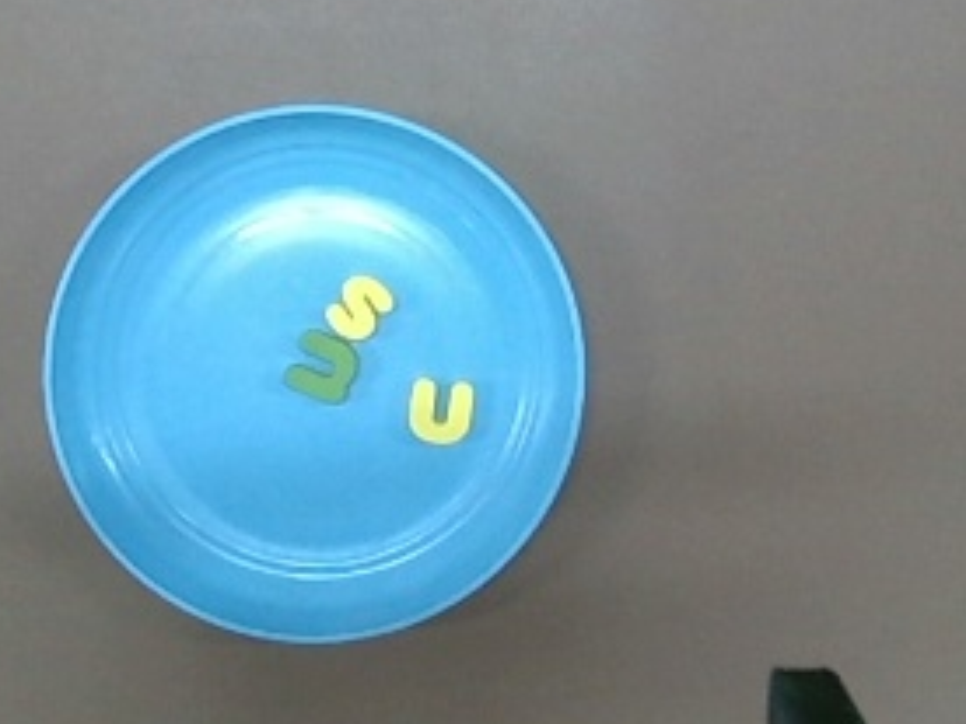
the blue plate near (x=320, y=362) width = 19.8 cm
